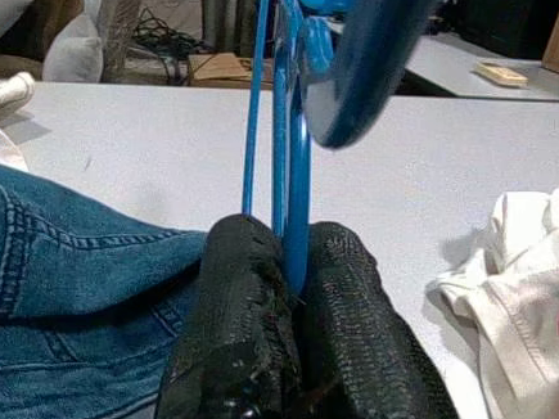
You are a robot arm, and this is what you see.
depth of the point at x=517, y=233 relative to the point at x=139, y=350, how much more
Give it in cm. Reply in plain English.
The point at x=517, y=233 is 8.5 cm farther back.
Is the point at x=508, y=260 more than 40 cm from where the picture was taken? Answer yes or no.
No.
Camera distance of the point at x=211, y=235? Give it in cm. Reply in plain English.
It's 8.4 cm away.
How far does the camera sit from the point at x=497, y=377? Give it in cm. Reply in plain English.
Approximately 27.9 cm.
